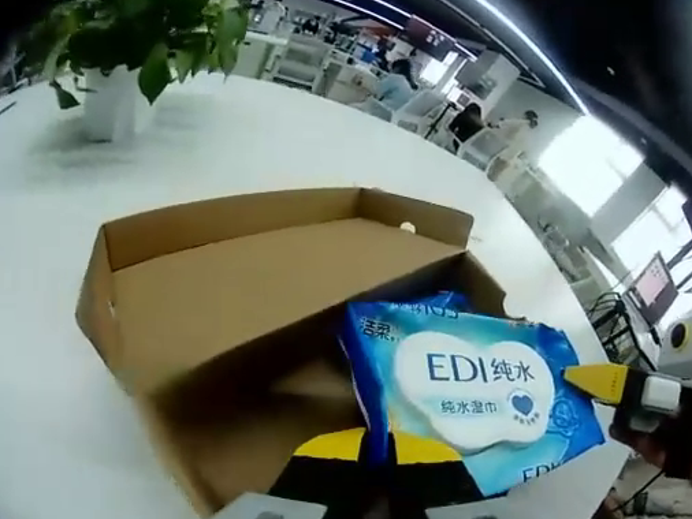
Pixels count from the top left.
<question>Depth reading at the raised lid at pixel (256, 291) (centimeters)?</question>
<answer>15.9</answer>
<question>From the camera's point of view, is the spot at pixel (265, 297) more than 7.6 centimetres away? (Y/N)</question>
<answer>Y</answer>
<question>Estimate the distance that separates the raised lid at pixel (256, 291) and the spot at pixel (249, 135). (in centimeters)</question>
<answer>39.7</answer>
<question>Tell me which of the spot at pixel (249, 135) and the spot at pixel (222, 283) is more distant from the lens.</question>
<answer>spot at pixel (249, 135)</answer>
<question>What is the distance between the camera and the spot at pixel (189, 133) (centimeters)?</question>
<answer>39.4</answer>
<question>What's farther from the viewpoint: the spot at pixel (383, 462) or the spot at pixel (394, 89)?</question>
<answer>spot at pixel (394, 89)</answer>
